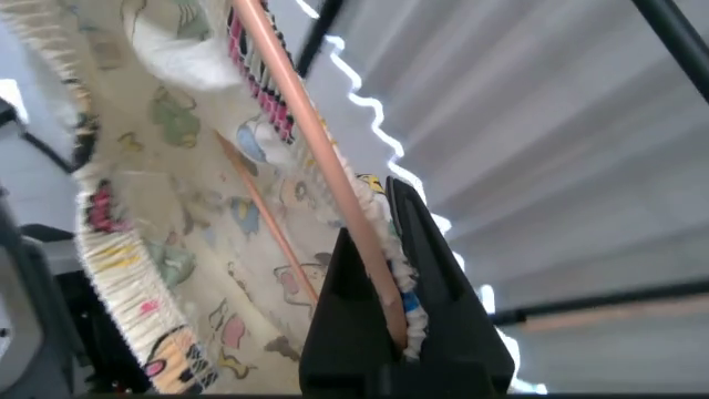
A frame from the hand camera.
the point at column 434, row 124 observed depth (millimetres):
1306
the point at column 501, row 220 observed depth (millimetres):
1205
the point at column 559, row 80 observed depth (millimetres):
924
